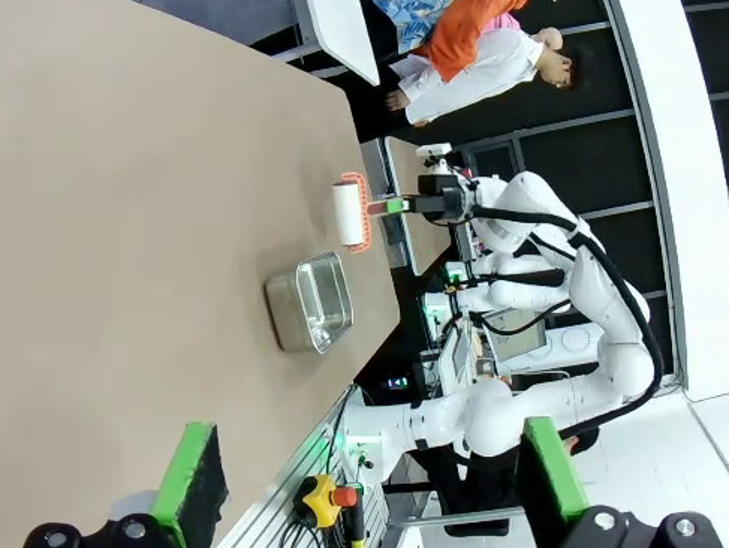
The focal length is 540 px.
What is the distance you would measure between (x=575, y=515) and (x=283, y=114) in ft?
2.861

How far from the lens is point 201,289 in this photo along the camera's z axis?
1.923 ft

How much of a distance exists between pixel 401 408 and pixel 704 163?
13.568 feet

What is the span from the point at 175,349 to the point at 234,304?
133mm

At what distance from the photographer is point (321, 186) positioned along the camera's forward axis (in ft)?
3.286

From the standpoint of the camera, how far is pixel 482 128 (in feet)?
15.339

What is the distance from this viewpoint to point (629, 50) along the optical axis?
4040mm

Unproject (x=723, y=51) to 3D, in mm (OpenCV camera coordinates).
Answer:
(3116, -1942, 3718)

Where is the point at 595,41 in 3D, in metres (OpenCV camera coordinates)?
(2.024, -2.051, 4.189)

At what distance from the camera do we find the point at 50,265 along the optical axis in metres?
0.385

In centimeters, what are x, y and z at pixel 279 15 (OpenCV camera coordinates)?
(-54.4, -165.4, 318.7)

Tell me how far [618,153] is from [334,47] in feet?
12.611

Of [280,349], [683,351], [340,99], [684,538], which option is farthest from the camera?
[683,351]

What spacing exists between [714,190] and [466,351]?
2918 mm

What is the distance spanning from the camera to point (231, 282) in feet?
2.132

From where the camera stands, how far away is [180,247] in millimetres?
560

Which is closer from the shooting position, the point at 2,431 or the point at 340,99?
the point at 2,431

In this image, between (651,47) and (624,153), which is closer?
(651,47)

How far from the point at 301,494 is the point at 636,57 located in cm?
449.7

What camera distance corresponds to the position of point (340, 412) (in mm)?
1227

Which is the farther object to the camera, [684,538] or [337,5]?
[337,5]

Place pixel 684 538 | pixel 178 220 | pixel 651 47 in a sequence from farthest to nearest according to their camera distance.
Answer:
pixel 651 47
pixel 178 220
pixel 684 538

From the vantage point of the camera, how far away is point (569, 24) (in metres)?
4.213
